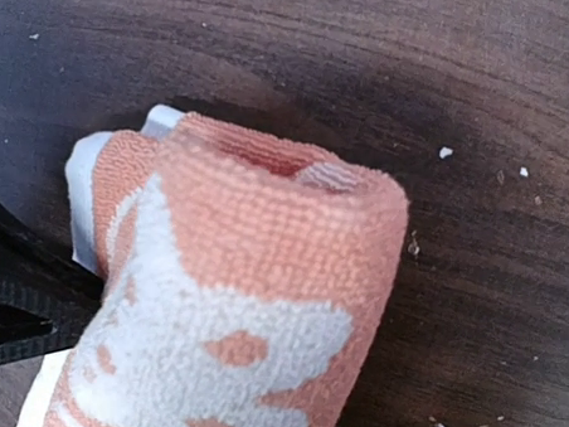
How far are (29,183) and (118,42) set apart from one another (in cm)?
6.4

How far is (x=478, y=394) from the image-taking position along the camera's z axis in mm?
101

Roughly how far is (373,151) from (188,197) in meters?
0.056

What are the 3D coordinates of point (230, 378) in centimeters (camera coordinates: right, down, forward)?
(-1.0, 3.0, 7.5)

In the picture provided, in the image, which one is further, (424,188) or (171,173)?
(424,188)

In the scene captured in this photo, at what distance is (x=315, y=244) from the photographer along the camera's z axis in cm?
6.9

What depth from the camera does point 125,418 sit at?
7.7cm

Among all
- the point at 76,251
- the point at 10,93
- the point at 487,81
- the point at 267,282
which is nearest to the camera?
the point at 267,282

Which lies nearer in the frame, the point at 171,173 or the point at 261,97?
the point at 171,173

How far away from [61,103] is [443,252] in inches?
5.43

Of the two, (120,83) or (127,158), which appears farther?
(120,83)

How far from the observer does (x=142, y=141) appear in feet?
0.365

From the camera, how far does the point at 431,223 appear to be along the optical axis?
105 millimetres

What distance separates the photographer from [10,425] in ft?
0.510

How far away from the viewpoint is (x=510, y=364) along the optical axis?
0.099 meters

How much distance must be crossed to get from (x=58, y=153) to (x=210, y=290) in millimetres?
103

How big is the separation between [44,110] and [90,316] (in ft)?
0.278

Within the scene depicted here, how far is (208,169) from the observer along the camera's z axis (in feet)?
0.235

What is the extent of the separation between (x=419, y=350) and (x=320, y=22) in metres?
0.094

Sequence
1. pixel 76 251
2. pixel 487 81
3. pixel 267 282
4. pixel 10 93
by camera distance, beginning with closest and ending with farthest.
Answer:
pixel 267 282 < pixel 487 81 < pixel 76 251 < pixel 10 93

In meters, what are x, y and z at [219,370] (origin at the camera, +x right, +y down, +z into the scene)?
(-0.012, 0.029, 0.074)

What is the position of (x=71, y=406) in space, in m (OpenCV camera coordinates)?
(-0.048, 0.043, 0.081)

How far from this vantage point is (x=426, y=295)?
0.106 m
